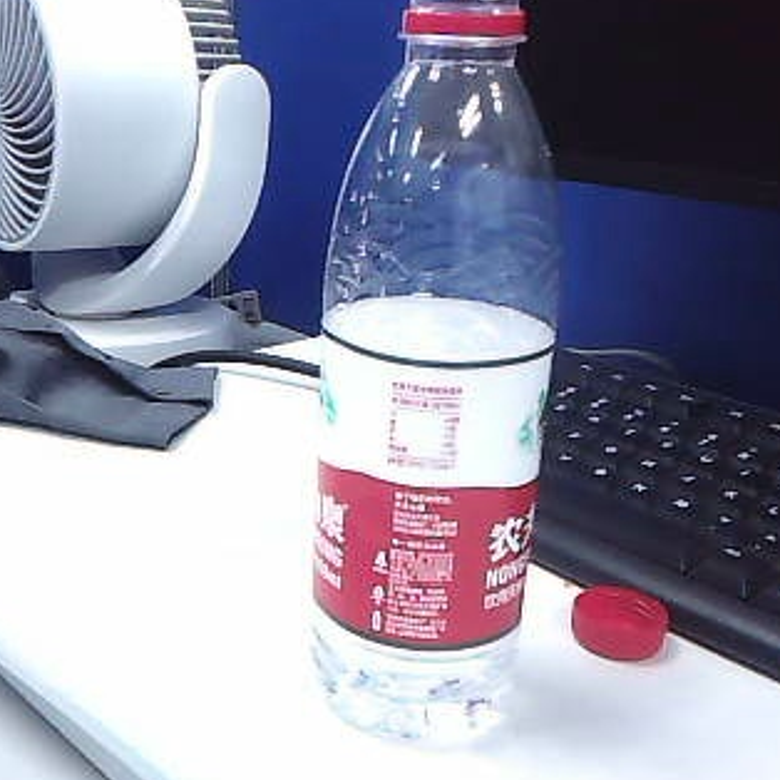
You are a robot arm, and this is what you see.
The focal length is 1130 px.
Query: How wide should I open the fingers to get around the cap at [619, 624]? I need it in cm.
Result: About 3.2 centimetres
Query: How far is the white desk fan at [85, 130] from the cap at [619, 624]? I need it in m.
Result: About 0.437 metres
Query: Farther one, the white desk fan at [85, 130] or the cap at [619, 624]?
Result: The white desk fan
